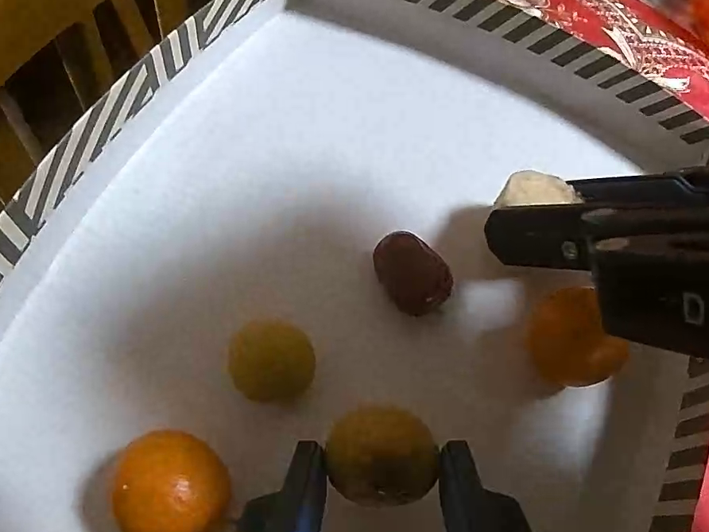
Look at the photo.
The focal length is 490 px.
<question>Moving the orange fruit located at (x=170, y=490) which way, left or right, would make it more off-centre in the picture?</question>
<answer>Left.</answer>
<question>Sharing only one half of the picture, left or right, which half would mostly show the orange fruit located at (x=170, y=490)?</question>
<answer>Left.</answer>
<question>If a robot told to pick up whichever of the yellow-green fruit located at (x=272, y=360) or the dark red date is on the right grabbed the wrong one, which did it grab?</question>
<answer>The yellow-green fruit.</answer>
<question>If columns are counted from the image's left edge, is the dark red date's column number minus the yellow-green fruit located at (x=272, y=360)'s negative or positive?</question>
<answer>Positive.</answer>
